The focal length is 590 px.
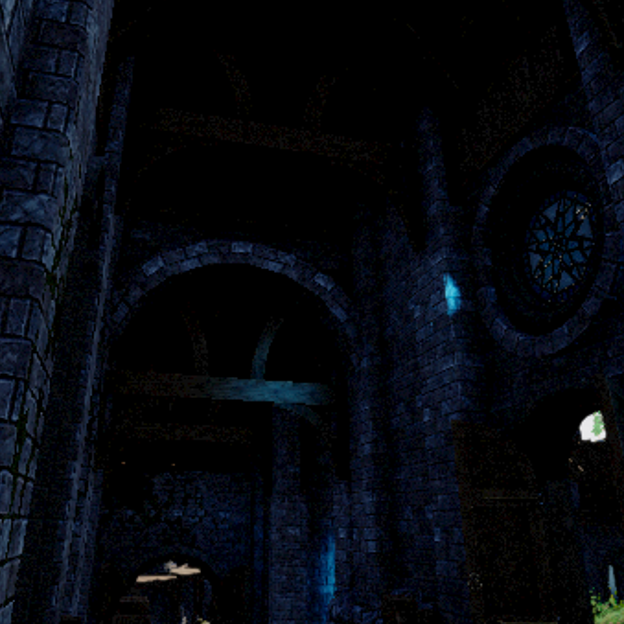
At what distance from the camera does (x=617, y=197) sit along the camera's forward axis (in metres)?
5.30

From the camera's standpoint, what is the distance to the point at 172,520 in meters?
17.7

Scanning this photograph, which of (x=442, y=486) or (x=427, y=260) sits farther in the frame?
(x=427, y=260)

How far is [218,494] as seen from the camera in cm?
1835

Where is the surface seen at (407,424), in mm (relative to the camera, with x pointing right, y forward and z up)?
(1440, 9488, -1704)

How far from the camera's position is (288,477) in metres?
15.9

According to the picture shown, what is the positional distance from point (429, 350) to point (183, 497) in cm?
1222

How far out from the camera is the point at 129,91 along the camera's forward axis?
25.6 feet

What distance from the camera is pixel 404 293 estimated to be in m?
9.96

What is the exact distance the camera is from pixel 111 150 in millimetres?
7181

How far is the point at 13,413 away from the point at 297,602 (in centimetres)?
1413

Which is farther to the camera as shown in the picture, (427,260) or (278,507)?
(278,507)

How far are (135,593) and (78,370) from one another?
3431cm

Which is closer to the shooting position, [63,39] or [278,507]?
[63,39]

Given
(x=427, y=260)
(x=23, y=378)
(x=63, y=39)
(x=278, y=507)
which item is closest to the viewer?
(x=23, y=378)

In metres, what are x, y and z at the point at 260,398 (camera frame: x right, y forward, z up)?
(-0.99, 10.89, -1.54)

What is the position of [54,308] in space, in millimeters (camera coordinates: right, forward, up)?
(-1464, 3229, 29)

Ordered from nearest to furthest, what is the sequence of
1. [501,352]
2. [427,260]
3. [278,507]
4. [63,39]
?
[63,39]
[501,352]
[427,260]
[278,507]

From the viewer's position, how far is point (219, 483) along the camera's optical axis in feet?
60.6

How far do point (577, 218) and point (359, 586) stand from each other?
6.80 metres

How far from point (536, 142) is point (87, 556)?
12998mm

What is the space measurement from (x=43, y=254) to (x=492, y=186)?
20.4 feet

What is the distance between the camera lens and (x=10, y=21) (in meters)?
1.64
